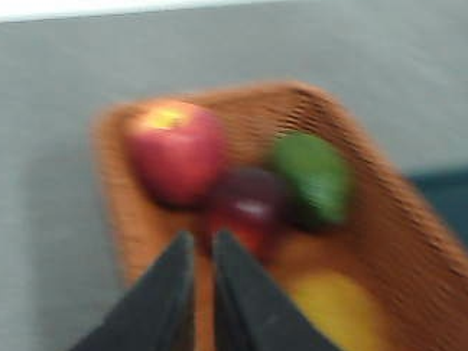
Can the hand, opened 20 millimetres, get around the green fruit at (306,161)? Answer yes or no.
No

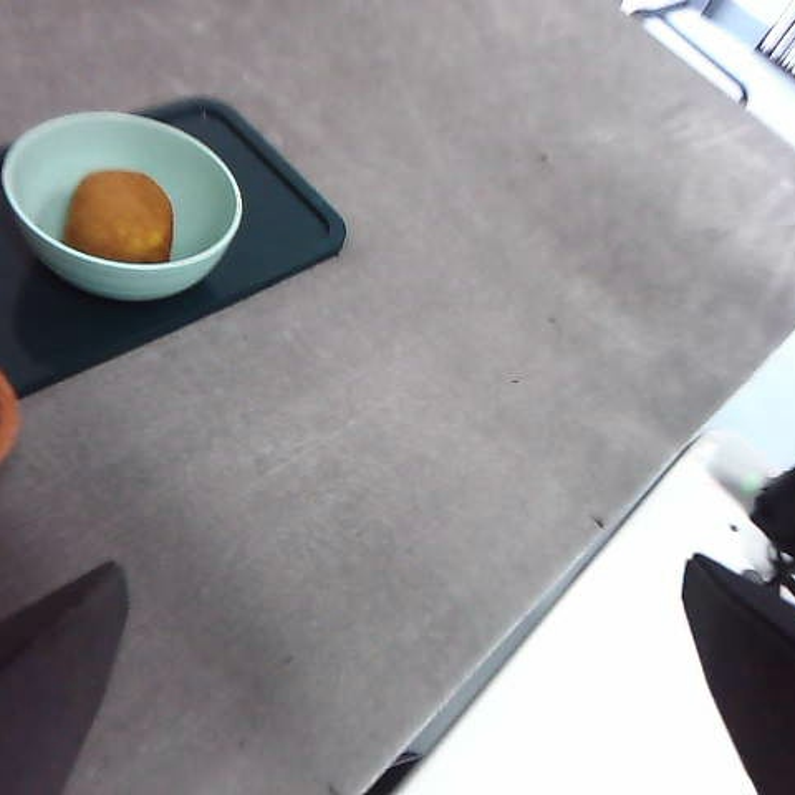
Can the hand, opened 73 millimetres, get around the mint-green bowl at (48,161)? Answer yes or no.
No

